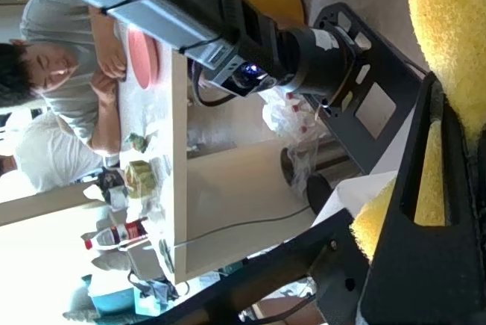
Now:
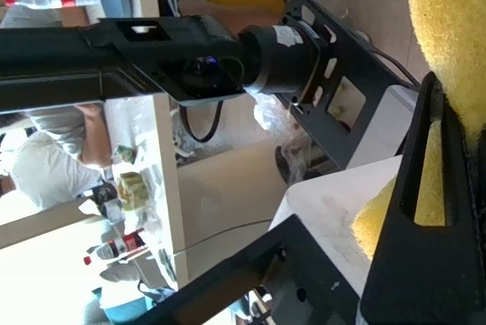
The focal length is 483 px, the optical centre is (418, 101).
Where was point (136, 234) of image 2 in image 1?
[138, 222]
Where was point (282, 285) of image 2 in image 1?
[329, 275]
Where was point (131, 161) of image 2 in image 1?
[142, 149]
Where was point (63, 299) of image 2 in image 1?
[52, 283]
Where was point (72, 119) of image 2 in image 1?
[86, 103]
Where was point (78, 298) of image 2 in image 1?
[69, 284]
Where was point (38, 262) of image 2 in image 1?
[31, 244]
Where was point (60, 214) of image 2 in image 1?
[59, 197]
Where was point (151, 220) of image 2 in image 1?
[155, 210]
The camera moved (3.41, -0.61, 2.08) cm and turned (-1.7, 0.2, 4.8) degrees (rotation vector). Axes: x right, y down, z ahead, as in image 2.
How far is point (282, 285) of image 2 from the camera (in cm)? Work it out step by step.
Match in image 1: (329, 275)
Lens distortion: small
With the camera's turn undone = (329, 275) rotated by (1.7, -0.2, -4.8) degrees = (342, 266)
Parallax in x = 342 - 282 = 60 px
Pixels from centre = 342 - 418 = -76 px
Depth = (focal length * move right - pixels from centre * move ahead) / parallax = (483 * 3.41 - (-76) * 2.08) / 60 = (1647.03 - (-158.08)) / 60 = 1805.11 / 60 = 30.1 cm
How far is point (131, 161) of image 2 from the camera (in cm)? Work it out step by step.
Match in image 1: (142, 149)
Lens distortion: small
With the camera's turn undone = (142, 149) rotated by (1.7, -0.2, -4.8) degrees = (145, 158)
Parallax in x = 145 - 131 = 14 px
Pixels from centre = 145 - 418 = -273 px
Depth = (focal length * move right - pixels from centre * move ahead) / parallax = (483 * 3.41 - (-273) * 2.08) / 14 = (1647.03 - (-567.84)) / 14 = 2214.87 / 14 = 158.2 cm
